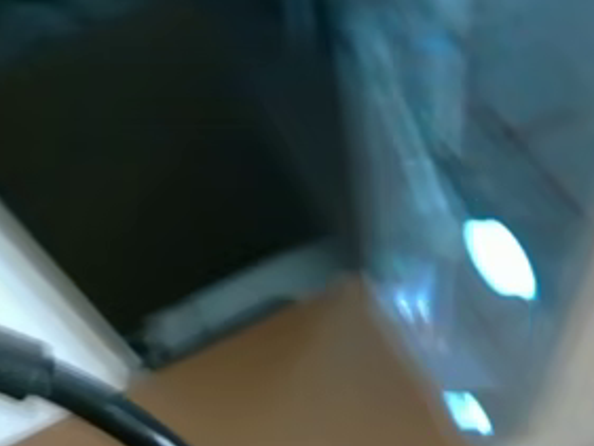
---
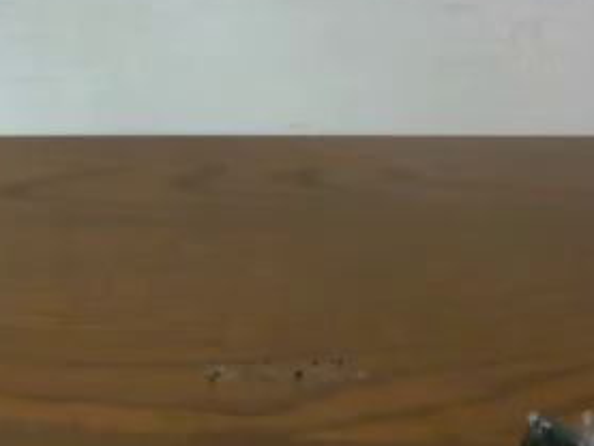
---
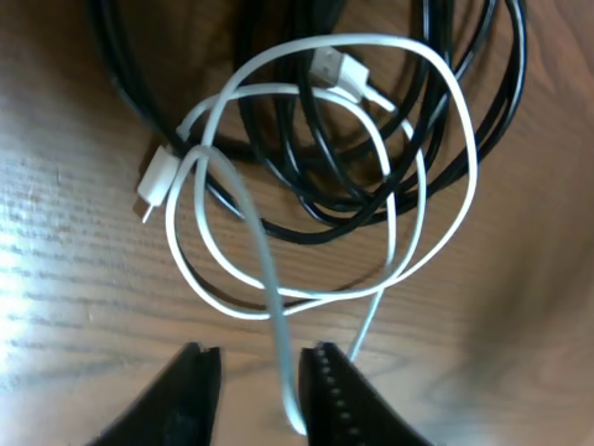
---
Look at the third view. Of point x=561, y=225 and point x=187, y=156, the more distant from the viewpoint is point x=561, y=225.
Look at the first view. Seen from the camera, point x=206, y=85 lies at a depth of 77.0 cm.
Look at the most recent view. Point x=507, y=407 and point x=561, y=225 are 22.8 cm apart.
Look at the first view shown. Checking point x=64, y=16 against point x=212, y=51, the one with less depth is point x=64, y=16.
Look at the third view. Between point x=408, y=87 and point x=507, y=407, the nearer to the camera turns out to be point x=408, y=87.
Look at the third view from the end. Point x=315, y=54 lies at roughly 80.6 cm from the camera.
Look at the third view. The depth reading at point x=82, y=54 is 10.4 cm.
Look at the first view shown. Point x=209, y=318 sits 106.9 cm from the camera.
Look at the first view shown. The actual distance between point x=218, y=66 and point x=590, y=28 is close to 66.9 cm.
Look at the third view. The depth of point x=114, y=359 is 15.3 cm.
